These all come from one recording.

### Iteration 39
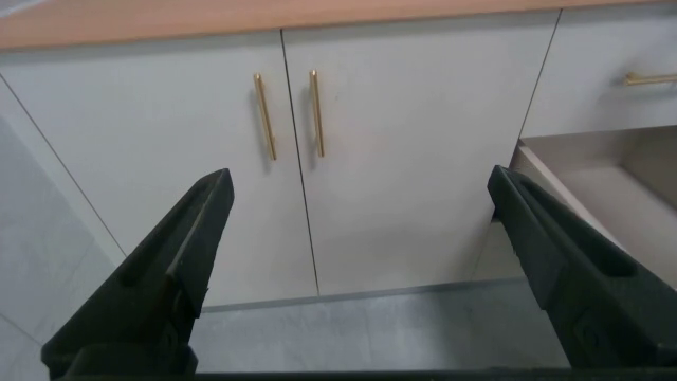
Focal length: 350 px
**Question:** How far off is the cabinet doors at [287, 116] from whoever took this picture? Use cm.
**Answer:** Approximately 56.3 cm.

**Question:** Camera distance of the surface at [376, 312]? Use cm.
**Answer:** Approximately 99.0 cm.

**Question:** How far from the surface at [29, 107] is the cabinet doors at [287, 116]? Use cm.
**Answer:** Approximately 38.5 cm.

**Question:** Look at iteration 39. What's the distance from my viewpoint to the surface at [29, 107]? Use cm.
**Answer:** Approximately 50.7 cm.

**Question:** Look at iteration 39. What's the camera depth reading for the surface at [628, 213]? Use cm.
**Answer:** Approximately 73.3 cm.


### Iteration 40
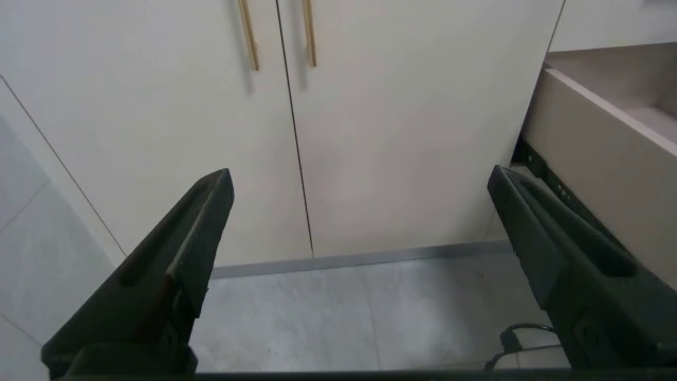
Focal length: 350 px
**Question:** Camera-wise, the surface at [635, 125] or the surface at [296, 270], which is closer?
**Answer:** The surface at [635, 125].

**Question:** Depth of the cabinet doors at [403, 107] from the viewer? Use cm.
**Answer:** Approximately 57.7 cm.


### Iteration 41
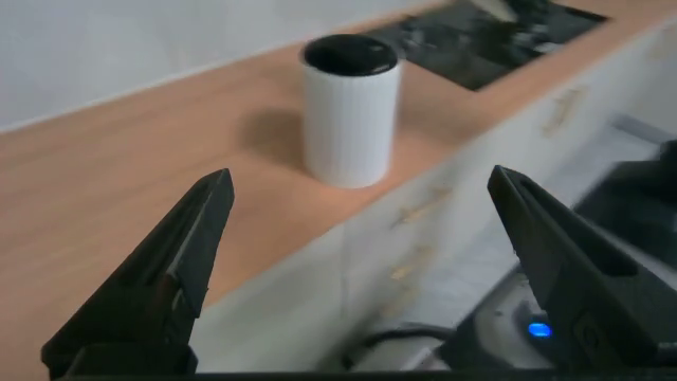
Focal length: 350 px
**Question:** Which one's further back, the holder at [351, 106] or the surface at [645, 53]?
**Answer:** The surface at [645, 53].

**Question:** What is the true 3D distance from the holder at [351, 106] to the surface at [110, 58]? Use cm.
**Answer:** Approximately 59.4 cm.

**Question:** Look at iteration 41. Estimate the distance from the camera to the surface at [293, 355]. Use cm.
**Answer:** Approximately 85.6 cm.

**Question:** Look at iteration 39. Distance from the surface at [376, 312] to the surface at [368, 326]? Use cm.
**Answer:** Approximately 4.8 cm.

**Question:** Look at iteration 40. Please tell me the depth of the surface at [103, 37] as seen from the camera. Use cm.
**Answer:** Approximately 46.1 cm.

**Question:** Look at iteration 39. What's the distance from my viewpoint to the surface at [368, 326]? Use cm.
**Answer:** Approximately 96.0 cm.

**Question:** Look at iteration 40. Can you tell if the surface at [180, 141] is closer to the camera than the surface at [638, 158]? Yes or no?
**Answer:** No.

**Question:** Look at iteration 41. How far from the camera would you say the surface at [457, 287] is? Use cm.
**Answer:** Approximately 133.3 cm.

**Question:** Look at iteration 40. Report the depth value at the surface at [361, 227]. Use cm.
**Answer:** Approximately 75.8 cm.

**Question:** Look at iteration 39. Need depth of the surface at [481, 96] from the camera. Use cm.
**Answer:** Approximately 57.1 cm.

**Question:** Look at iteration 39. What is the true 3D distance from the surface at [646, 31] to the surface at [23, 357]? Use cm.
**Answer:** Approximately 108.9 cm.

